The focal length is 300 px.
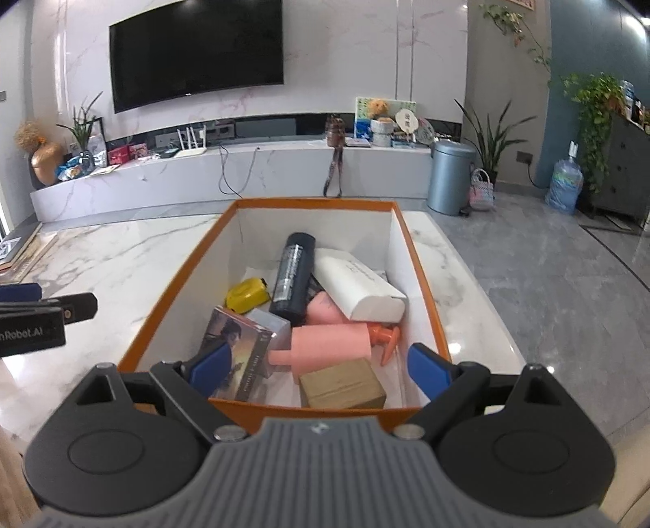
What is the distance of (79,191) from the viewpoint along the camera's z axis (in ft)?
5.391

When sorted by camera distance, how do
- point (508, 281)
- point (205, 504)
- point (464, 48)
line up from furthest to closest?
point (464, 48)
point (508, 281)
point (205, 504)

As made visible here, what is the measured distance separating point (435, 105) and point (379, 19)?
2.204ft

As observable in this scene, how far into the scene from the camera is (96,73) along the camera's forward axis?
134.8cm

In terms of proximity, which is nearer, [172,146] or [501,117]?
[501,117]

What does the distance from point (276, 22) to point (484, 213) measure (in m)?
1.673

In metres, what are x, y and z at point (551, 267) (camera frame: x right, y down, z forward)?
(1.110, -0.026, 1.159)

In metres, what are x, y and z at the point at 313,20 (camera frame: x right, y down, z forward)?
(-0.042, -1.493, 1.337)

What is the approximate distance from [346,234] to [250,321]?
19.7 cm

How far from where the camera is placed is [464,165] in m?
1.422

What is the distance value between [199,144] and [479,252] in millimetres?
1730

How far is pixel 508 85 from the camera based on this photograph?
1516 millimetres

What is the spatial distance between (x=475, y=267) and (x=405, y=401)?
1081mm

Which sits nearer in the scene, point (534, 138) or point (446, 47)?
point (446, 47)

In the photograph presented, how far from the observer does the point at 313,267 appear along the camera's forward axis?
372 mm

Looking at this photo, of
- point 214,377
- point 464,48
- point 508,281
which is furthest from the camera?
point 464,48

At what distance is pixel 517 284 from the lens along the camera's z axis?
1.065 meters

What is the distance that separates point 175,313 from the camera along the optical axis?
0.780 ft

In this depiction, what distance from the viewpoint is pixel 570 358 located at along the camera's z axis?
2.380ft

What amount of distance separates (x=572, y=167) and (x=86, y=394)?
8.622ft

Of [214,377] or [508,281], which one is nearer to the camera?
[214,377]

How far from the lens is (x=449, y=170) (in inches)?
57.57

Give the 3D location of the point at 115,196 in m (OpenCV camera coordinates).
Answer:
(-1.409, -0.527, 1.692)
